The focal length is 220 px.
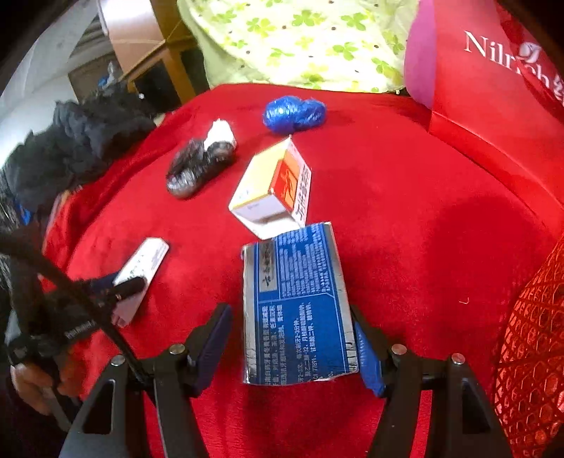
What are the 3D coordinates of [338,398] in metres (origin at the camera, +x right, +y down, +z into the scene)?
(0.033, 0.092, 0.107)

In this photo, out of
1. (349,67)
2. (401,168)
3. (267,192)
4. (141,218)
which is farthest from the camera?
(349,67)

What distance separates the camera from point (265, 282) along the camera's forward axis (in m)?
0.12

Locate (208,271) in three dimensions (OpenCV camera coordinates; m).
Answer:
(-0.072, 0.021, 0.194)

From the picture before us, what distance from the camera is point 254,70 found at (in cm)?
63.0

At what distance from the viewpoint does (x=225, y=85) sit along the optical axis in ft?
1.74

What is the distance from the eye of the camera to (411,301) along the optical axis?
5.19 inches

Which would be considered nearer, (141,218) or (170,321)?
(170,321)

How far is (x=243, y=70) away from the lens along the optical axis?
2.338 feet

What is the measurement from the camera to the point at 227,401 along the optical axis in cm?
11.9

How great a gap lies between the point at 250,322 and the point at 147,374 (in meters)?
0.06

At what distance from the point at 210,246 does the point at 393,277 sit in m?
0.17

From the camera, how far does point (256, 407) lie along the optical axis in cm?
11.4

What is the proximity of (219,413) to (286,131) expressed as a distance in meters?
0.37

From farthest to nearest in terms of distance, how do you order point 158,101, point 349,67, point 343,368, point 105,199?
point 158,101 → point 349,67 → point 105,199 → point 343,368

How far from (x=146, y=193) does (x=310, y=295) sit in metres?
0.41

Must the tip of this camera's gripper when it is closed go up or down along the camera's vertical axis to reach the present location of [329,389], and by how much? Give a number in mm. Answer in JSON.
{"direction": "down", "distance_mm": 51}

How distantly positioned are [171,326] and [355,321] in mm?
158

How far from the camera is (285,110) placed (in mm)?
287

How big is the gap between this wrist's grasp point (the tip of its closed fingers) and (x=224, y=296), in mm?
67

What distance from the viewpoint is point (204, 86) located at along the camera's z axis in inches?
31.81

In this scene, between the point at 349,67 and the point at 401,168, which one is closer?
the point at 401,168

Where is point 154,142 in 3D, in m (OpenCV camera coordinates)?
(-0.404, -0.327, 0.521)

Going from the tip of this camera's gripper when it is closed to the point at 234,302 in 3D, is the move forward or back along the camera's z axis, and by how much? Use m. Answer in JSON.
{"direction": "forward", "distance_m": 0.037}

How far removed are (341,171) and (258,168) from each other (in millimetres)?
105

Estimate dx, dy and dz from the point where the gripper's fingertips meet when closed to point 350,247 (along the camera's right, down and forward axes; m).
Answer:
(0.052, -0.038, 0.042)

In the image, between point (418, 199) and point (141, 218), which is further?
point (141, 218)
